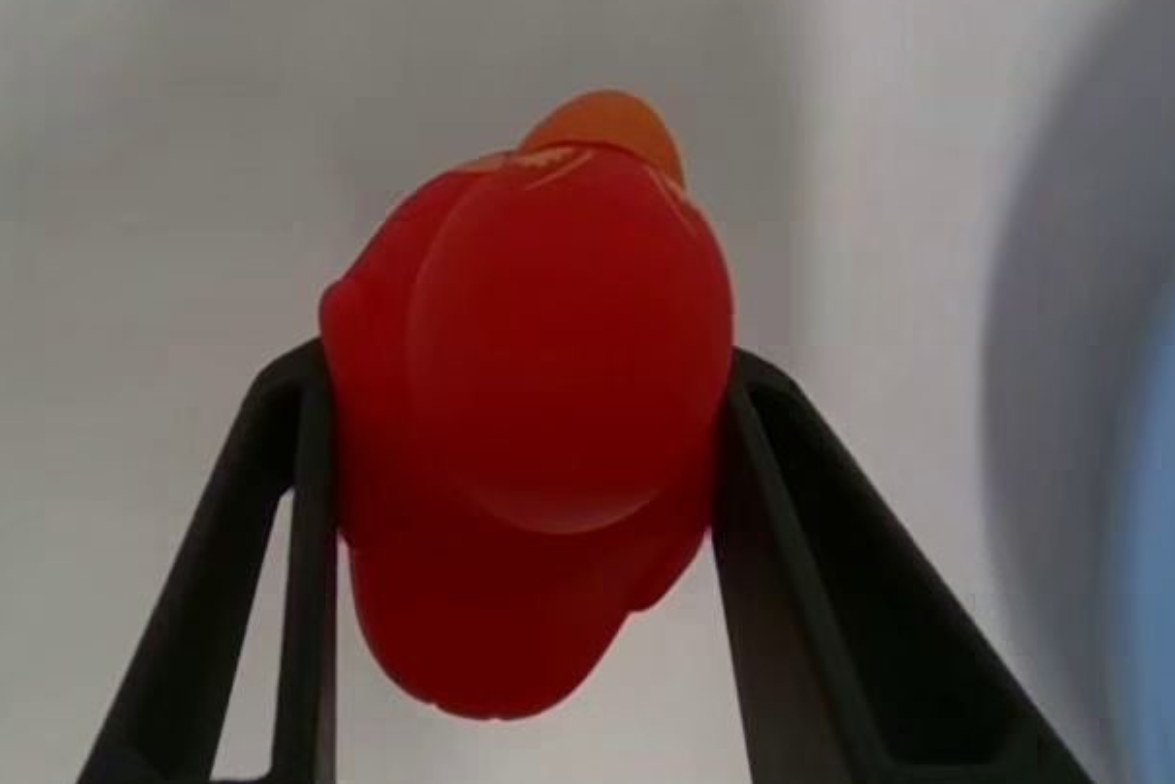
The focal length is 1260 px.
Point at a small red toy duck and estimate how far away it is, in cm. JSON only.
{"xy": [534, 303], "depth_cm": 9.9}
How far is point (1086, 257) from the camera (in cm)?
17.2
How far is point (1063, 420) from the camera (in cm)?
17.1
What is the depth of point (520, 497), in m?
0.100
